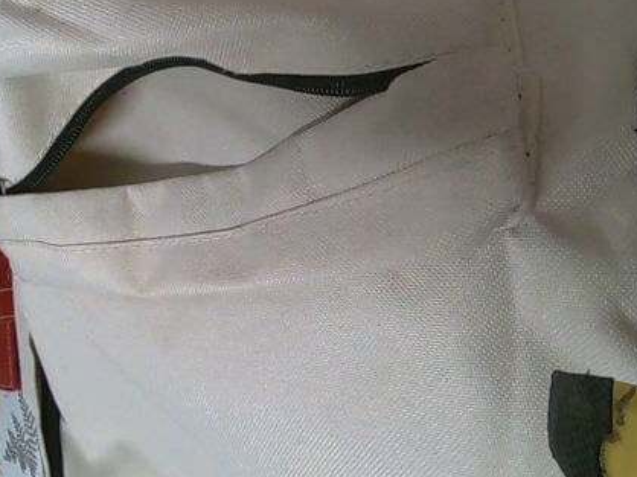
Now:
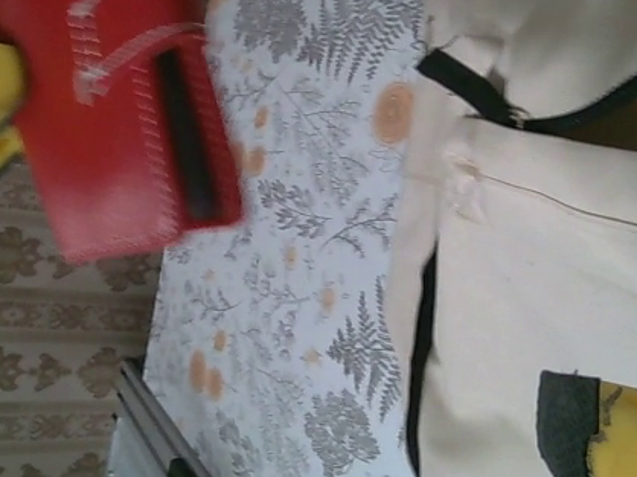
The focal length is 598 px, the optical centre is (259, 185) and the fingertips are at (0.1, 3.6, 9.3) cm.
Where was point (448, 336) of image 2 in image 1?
[60, 389]
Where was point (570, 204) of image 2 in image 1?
[53, 242]
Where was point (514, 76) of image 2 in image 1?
out of view
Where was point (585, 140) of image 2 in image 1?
[44, 190]
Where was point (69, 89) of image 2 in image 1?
out of view
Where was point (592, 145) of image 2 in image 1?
[48, 193]
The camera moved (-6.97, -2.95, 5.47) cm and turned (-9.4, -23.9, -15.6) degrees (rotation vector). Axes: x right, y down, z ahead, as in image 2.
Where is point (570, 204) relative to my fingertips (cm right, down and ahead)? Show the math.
In image 1: (53, 242)
Lens distortion: small
Without the rotation = (53, 242) rotated by (9.4, 23.9, 15.6) degrees = (313, 122)
Shift in x = 313 - 570 = -257 px
Pixels from centre = 313 - 259 = 54 px
Depth = (focal length · move right - pixels from centre · move ahead) / shift = (598 · (-6.97) - 54 · 5.47) / (-257) = (-4168.06 - 295.38) / (-257) = -4463.44 / (-257) = 17.4 cm
Right of the camera ≈ 9.2 cm
Down from the camera ≈ 0.6 cm
Offset = (right, down, depth) - fingertips = (9.2, 0.6, 17.4) - (0.1, 3.6, 9.3) = (9.1, -3.0, 8.1) cm
Between the fingers? no
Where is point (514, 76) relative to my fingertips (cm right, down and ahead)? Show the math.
In image 1: out of view, so can't triangulate
Estimated depth ≈ 18.4 cm
Right of the camera = (x - centre x) · depth / focal length = (514 - 259) · 18.4 / 598 = 7.8 cm
Down from the camera = (y - centre y) · depth / focal length = (76 - 185) · 18.4 / 598 = -3.4 cm
Offset = (right, down, depth) - fingertips = (7.8, -3.4, 18.4) - (0.1, 3.6, 9.3) = (7.7, -7.0, 9.1) cm
Between the fingers? no
